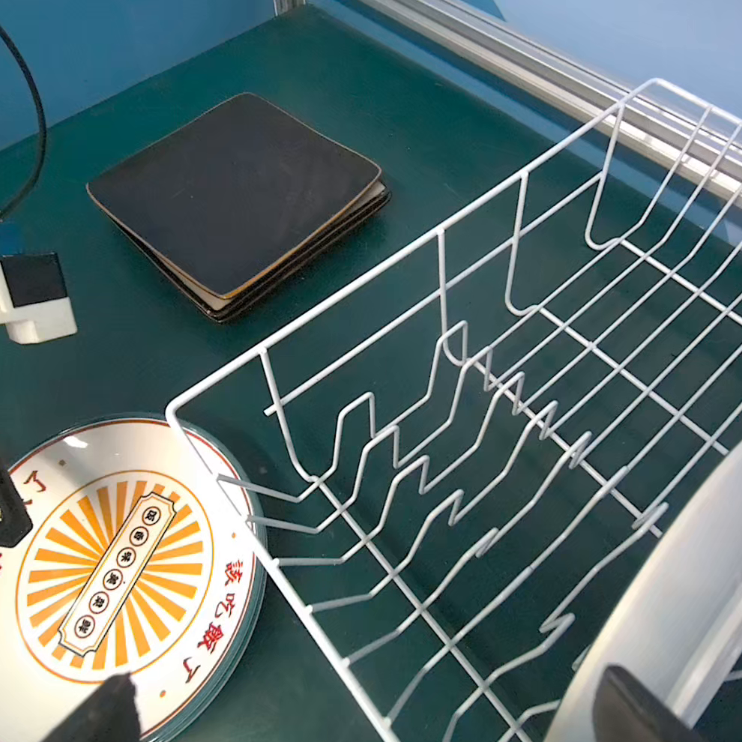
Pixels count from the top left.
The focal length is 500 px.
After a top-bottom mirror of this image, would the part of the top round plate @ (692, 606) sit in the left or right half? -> Right
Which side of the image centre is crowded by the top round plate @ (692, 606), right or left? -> Right
